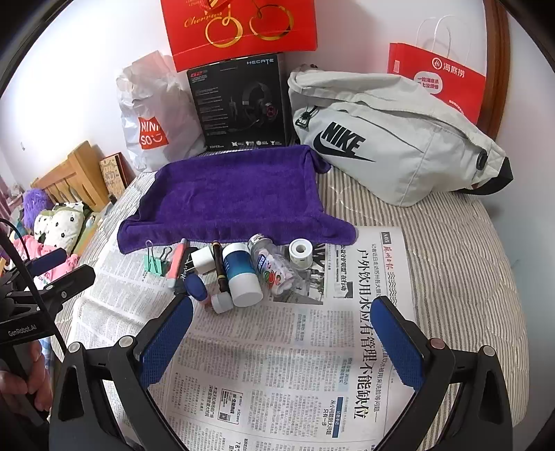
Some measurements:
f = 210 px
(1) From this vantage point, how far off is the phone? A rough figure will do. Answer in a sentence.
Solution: No phone in view, so I can't say.
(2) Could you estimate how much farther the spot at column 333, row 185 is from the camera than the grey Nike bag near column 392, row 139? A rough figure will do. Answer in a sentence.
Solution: The offset in depth of the spot at column 333, row 185 relative to the grey Nike bag near column 392, row 139 is 11cm.
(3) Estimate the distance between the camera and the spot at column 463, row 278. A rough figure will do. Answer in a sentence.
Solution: The spot at column 463, row 278 appears at a camera distance of 23cm.
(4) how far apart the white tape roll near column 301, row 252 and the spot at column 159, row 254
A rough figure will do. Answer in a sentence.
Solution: The distance of the white tape roll near column 301, row 252 from the spot at column 159, row 254 is about 23cm.
